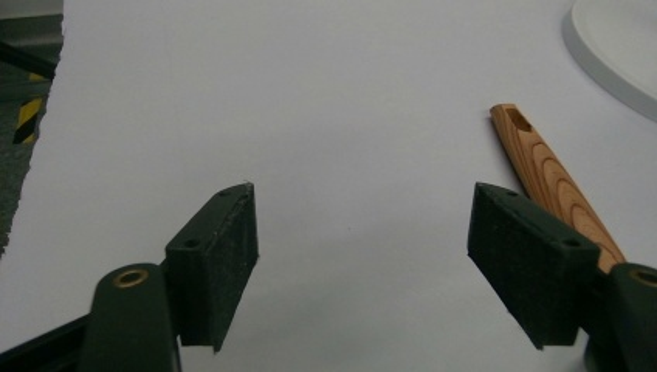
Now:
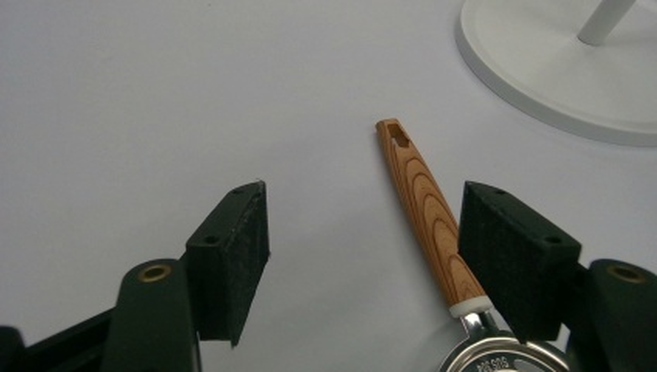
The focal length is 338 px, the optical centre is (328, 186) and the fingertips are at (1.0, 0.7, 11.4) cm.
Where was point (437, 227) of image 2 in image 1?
[576, 212]
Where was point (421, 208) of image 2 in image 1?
[555, 193]
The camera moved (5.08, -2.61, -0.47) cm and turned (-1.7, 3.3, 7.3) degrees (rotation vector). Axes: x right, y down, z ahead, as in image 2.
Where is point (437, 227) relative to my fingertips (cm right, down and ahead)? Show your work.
Same point in image 1: (576, 212)
Lens distortion: small
Without the rotation = (576, 212) rotated by (1.7, -3.3, -7.3) degrees = (548, 172)
Parallax in x = 548 − 437 = 111 px
Pixels from centre = 548 − 328 = 220 px
Depth = (focal length × move right − pixels from centre × move ahead) ÷ parallax = (338 × 5.08 − 220 × (-0.47)) ÷ 111 = (1717.04 − (-103.4)) ÷ 111 = 1820.44 ÷ 111 = 16.4 cm
Right of the camera = (x − centre x) × depth ÷ focal length = (437 − 328) × 16.4 ÷ 338 = 5.3 cm
Down from the camera = (y − centre y) × depth ÷ focal length = (227 − 186) × 16.4 ÷ 338 = 2.0 cm
Offset = (right, down, depth) − fingertips = (5.3, 2.0, 16.4) − (1.0, 0.7, 11.4) = (4.3, 1.3, 5.0) cm
Between the fingers? no
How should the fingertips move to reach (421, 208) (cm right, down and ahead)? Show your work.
Same point in image 1: (555, 193)
Lens distortion: small
Without the rotation = (555, 193) rotated by (1.7, -3.3, -7.3) degrees = (527, 156)
Parallax in x = 527 − 421 = 106 px
Pixels from centre = 527 − 328 = 199 px
Depth = (focal length × move right − pixels from centre × move ahead) ÷ parallax = (338 × 5.08 − 199 × (-0.47)) ÷ 106 = (1717.04 − (-93.53)) ÷ 106 = 1810.57 ÷ 106 = 17.1 cm
Right of the camera = (x − centre x) × depth ÷ focal length = (421 − 328) × 17.1 ÷ 338 = 4.7 cm
Down from the camera = (y − centre y) × depth ÷ focal length = (208 − 186) × 17.1 ÷ 338 = 1.1 cm
Offset = (right, down, depth) − fingertips = (4.7, 1.1, 17.1) − (1.0, 0.7, 11.4) = (3.7, 0.4, 5.7) cm
Between the fingers? no
